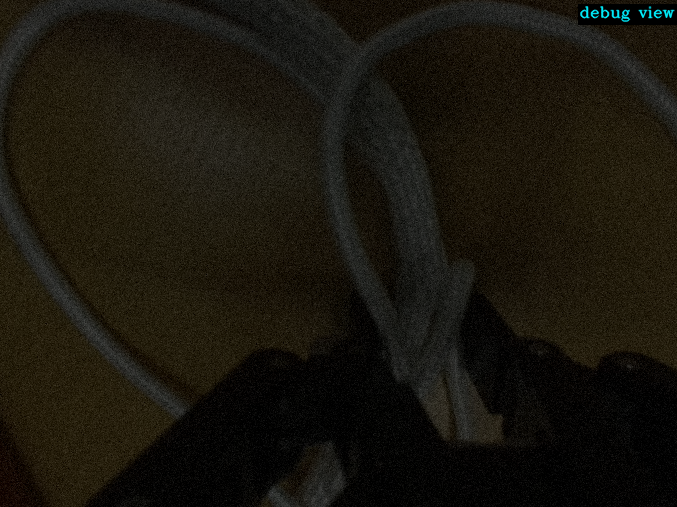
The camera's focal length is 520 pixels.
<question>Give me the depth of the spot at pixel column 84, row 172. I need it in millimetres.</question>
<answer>154 mm.</answer>
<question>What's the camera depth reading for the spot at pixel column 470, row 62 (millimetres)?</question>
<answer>146 mm.</answer>
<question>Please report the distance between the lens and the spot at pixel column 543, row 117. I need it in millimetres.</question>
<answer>151 mm.</answer>
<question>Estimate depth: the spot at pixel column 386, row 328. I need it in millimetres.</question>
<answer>152 mm.</answer>
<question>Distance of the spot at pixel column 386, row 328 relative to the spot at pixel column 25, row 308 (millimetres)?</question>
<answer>117 mm.</answer>
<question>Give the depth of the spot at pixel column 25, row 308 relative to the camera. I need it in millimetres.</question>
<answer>167 mm.</answer>
